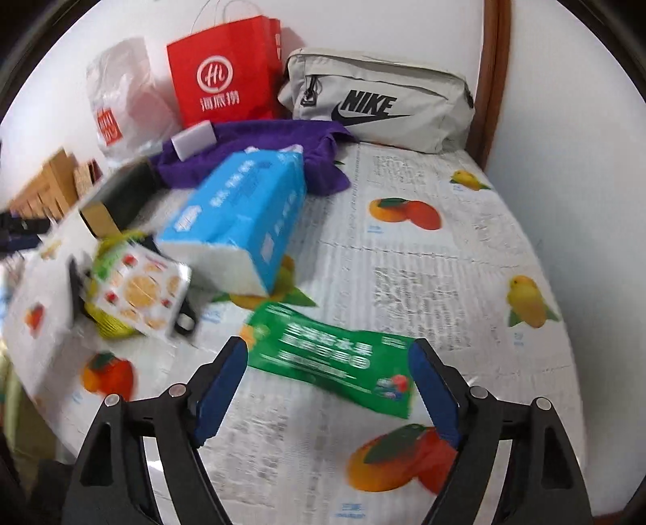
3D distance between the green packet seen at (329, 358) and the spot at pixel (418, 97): 43.4cm
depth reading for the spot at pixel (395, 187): 30.2cm
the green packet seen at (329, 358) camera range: 15.4cm
